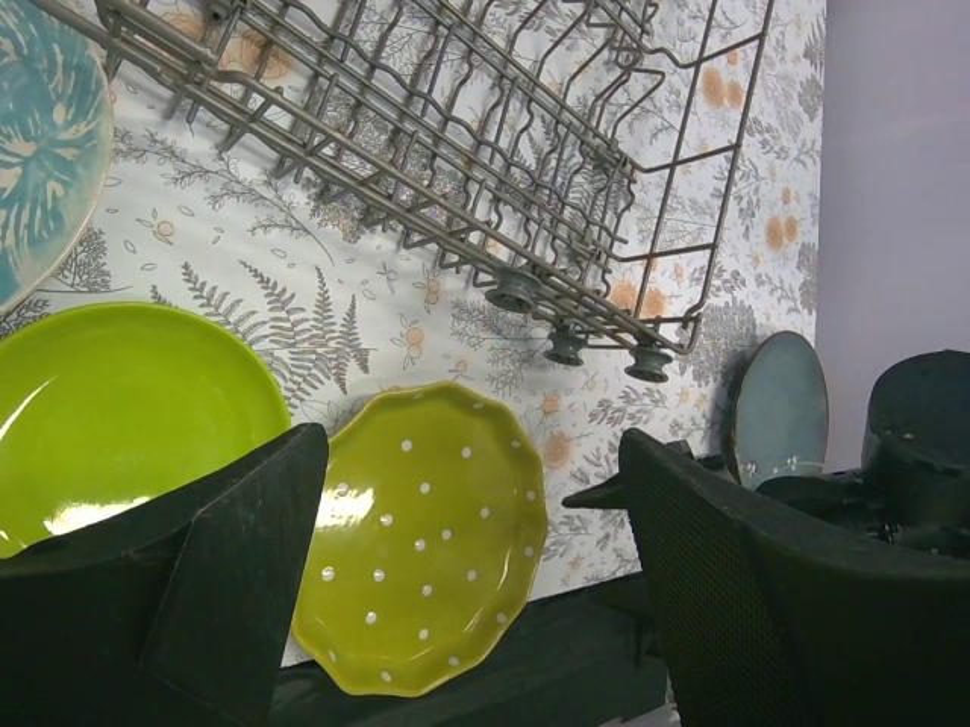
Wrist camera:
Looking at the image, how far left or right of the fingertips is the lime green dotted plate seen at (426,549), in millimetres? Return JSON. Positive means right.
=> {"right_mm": -29}
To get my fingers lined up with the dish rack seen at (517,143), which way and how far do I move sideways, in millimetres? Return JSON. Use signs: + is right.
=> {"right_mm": 31}
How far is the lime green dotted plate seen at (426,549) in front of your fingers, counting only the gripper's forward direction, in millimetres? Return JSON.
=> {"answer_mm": 76}
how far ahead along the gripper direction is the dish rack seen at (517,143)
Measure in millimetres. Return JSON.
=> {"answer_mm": 319}
